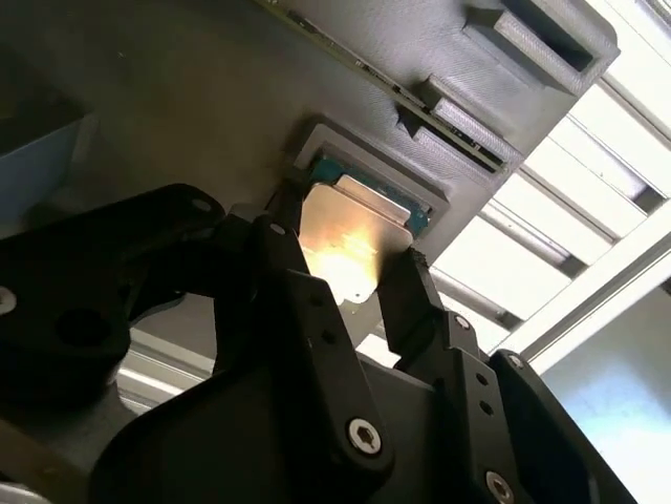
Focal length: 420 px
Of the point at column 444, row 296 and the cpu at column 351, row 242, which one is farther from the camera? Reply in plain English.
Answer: The point at column 444, row 296 is further.
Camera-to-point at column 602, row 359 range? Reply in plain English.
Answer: Roughly 26.7cm from the viewpoint.
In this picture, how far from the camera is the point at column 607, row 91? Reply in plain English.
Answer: It's about 15.0cm away.
